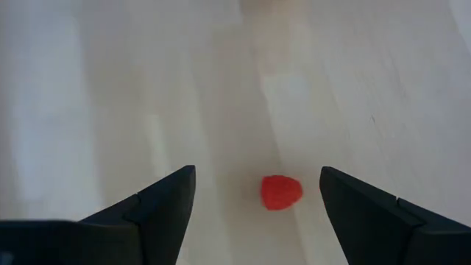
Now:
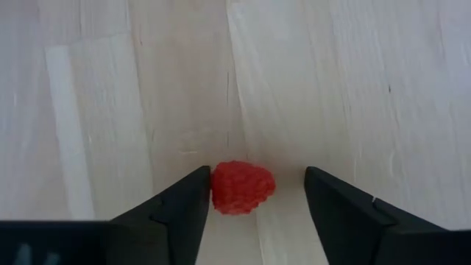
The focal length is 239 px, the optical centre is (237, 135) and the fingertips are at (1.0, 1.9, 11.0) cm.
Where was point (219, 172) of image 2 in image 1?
[266, 181]
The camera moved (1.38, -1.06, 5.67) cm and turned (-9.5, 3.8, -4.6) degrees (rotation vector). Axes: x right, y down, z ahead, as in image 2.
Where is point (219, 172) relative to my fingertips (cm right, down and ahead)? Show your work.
Same point in image 1: (266, 181)
Lens distortion: small
Corrected for the turn = (266, 181) rotated by (9.5, -3.8, 4.6) degrees = (248, 142)
Parallax in y = 142 - 172 = -30 px
Pixels from centre = 142 - 135 = 7 px
Depth = (focal length · move down - pixels from centre · move ahead) / parallax = (239 · (-1.06) - 7 · 5.67) / (-30) = (-253.34 - 39.69) / (-30) = -293.03 / (-30) = 9.8 cm
Right of the camera = (x - centre x) · depth / focal length = (219 - 237) · 9.8 / 239 = -0.7 cm
Down from the camera = (y - centre y) · depth / focal length = (172 - 135) · 9.8 / 239 = 1.5 cm
Offset = (right, down, depth) - fingertips = (-0.7, 1.5, 9.8) - (1.0, 1.9, 11.0) = (-1.7, -0.4, -1.2) cm
Would the fingertips close on that exact spot? yes
